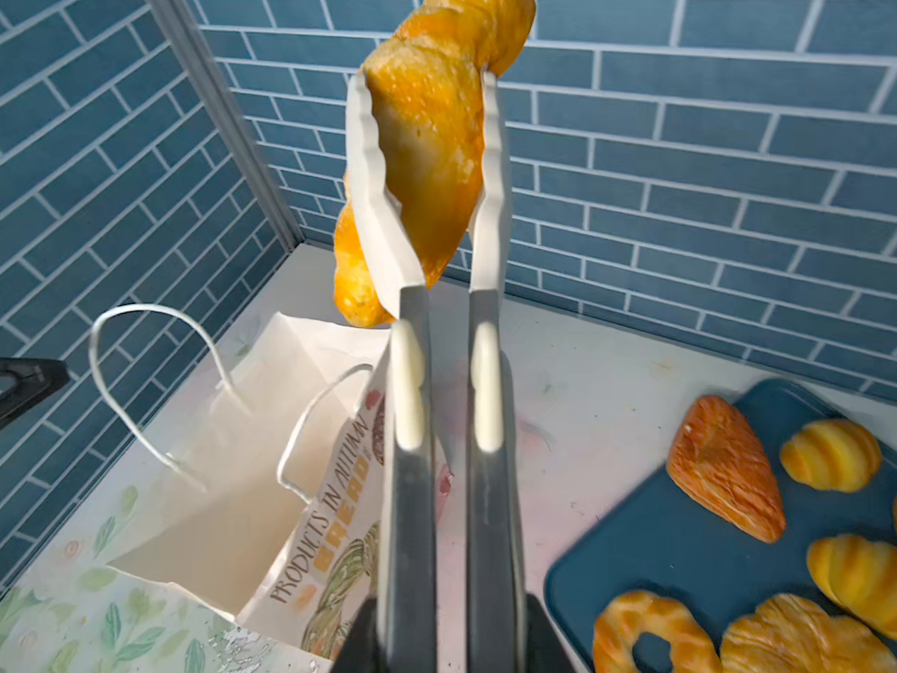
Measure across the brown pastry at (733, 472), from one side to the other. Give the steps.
Actual size ≈ 8.5 cm
Edge pixels: (706, 508), (759, 441)
Apparent size = √((759 − 706)² + (508 − 441)²) = 85 px
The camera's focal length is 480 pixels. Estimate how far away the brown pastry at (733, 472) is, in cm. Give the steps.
Depth = focal length × actual size / apparent size = 480 × 8.5 / 85 = 48.0 cm
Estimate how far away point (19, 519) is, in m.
0.655
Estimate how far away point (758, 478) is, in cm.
47.9
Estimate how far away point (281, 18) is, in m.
0.589
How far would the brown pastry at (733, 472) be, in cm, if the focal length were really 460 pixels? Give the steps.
Depth = focal length × actual size / apparent size = 460 × 8.5 / 85 = 46.0 cm
